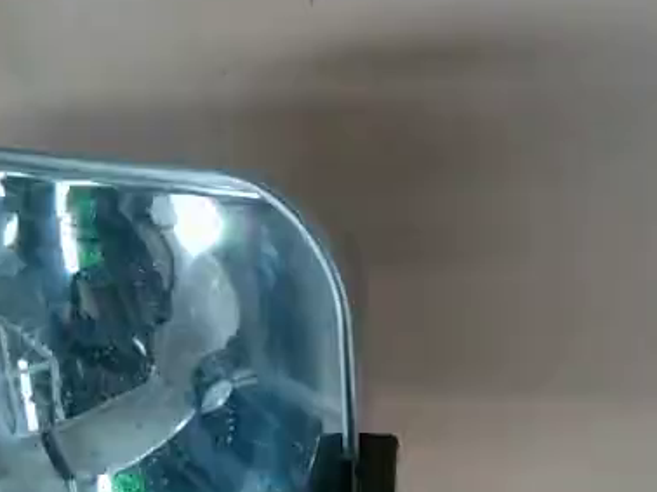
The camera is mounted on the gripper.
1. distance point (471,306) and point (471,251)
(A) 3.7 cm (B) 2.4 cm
(A) 3.7 cm
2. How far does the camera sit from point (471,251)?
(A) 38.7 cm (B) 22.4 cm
(A) 38.7 cm
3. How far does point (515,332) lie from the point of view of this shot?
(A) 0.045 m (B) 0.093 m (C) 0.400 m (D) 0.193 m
(C) 0.400 m
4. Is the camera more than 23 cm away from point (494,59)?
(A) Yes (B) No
(A) Yes
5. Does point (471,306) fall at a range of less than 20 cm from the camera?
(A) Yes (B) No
(B) No
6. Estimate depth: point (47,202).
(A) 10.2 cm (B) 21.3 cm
(B) 21.3 cm
